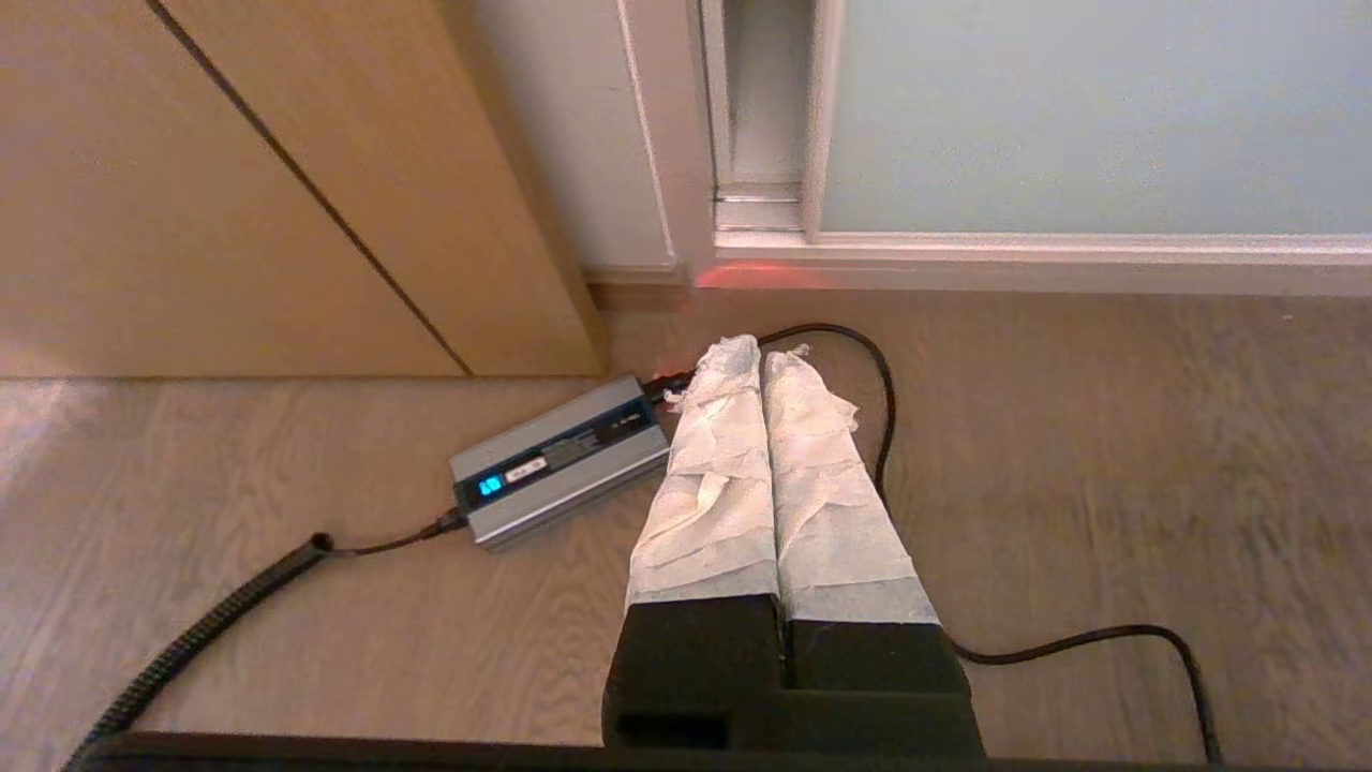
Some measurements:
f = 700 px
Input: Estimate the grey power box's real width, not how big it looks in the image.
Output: 10 centimetres
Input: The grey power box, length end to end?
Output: 22 centimetres
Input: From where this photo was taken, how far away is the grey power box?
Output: 72 centimetres
